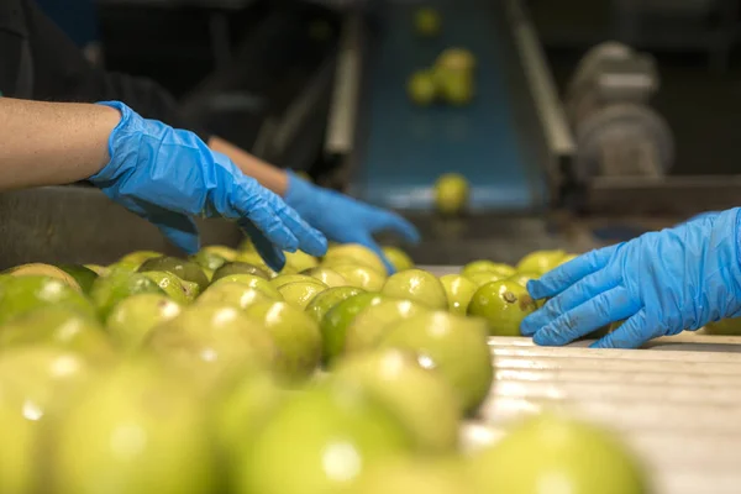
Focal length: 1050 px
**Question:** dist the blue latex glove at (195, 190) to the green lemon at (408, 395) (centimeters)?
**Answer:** 39.1

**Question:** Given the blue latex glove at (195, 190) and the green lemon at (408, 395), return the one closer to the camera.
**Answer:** green lemon

